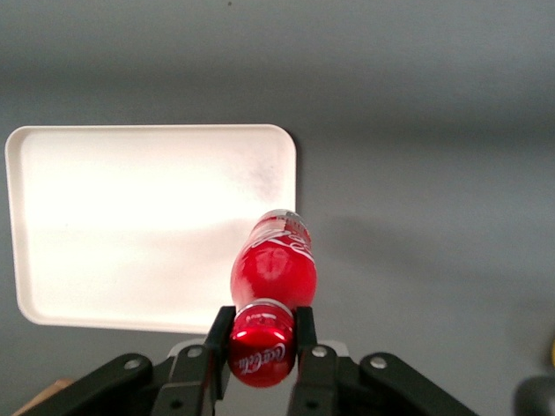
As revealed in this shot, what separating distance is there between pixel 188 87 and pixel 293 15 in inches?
5.95

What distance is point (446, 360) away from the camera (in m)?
0.429

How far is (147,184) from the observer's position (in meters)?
0.429

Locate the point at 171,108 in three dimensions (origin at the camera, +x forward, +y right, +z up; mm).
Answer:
(418, -130, 122)

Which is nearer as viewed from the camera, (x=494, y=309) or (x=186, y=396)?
(x=186, y=396)

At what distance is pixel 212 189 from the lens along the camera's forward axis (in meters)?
0.423

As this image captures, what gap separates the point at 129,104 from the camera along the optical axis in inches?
16.57

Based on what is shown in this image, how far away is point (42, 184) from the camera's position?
0.440 metres

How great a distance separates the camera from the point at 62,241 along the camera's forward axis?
44.7 cm

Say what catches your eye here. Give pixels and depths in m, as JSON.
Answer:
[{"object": "bottle", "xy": [272, 264], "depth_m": 0.176}, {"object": "pale cream tray", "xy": [129, 226], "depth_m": 0.437}]

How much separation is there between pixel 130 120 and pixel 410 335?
44.6 cm

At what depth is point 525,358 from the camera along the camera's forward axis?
1.378 ft

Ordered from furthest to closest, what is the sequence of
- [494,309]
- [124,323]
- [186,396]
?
[124,323], [494,309], [186,396]

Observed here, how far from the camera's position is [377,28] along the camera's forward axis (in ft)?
1.275

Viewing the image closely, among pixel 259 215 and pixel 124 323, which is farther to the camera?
pixel 124 323

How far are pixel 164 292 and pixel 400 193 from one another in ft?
1.066

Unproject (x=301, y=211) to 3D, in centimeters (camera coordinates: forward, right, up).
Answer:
(42.0, 3.0, -0.4)

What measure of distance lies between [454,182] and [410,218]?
0.214 feet
